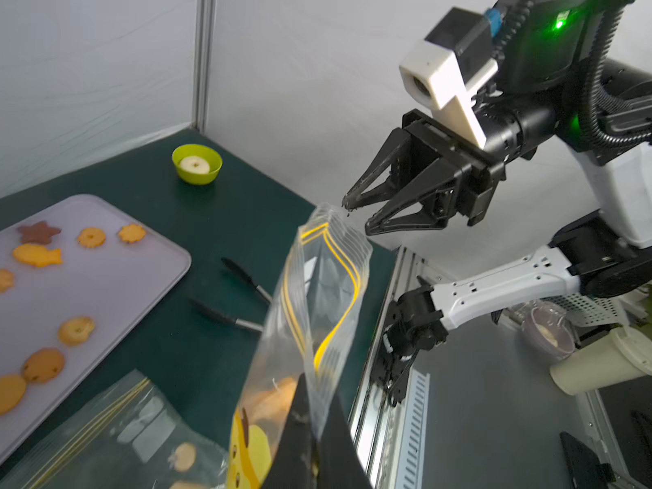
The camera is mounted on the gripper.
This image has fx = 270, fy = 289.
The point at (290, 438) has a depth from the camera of 0.068 meters.
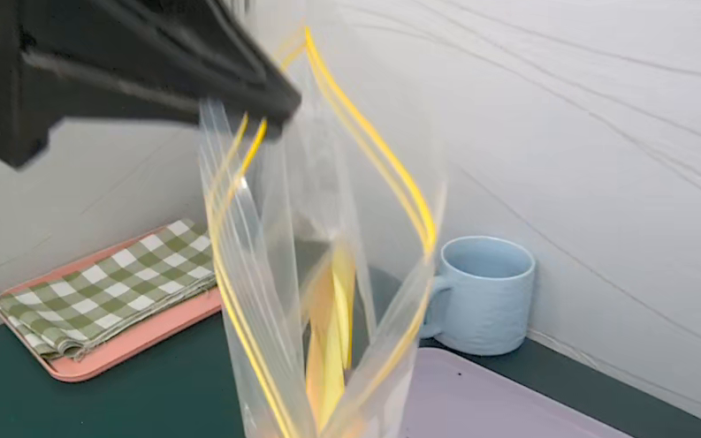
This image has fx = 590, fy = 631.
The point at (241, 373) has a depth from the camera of 0.165 meters.
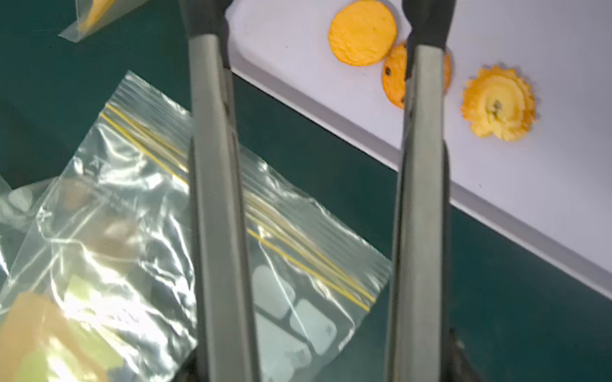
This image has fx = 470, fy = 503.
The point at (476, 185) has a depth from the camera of 0.271 meters.
